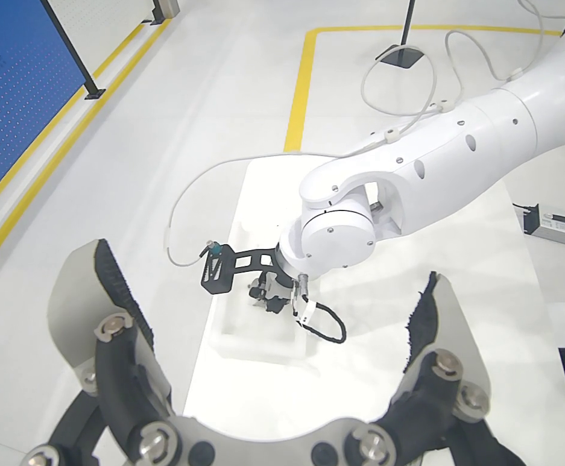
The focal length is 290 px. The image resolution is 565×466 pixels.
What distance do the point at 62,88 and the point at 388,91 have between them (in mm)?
2359

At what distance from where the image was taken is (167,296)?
124.5 centimetres

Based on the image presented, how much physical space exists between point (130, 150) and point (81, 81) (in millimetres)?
959

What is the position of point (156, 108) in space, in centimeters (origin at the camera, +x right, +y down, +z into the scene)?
(-95.4, -94.7, 217.6)

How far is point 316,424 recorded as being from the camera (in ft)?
1.36

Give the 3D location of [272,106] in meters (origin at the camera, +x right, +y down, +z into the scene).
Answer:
(-0.072, -0.874, 2.044)

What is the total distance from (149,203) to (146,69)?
5.646 ft

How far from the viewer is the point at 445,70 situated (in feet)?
7.00

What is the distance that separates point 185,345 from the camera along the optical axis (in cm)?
111.1

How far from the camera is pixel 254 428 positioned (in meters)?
0.41

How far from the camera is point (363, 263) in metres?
0.57

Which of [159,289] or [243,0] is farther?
[243,0]

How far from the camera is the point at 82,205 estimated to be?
1.63 metres

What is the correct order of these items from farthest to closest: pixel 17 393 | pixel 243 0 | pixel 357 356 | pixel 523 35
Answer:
pixel 243 0
pixel 523 35
pixel 17 393
pixel 357 356

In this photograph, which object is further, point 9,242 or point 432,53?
point 432,53

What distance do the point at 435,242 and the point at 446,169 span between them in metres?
0.36

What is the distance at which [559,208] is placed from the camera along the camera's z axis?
1292 millimetres

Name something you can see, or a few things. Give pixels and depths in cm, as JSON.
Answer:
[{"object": "power supply box", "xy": [561, 228], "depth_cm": 124.1}, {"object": "foam tray", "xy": [260, 345], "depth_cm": 48.8}]
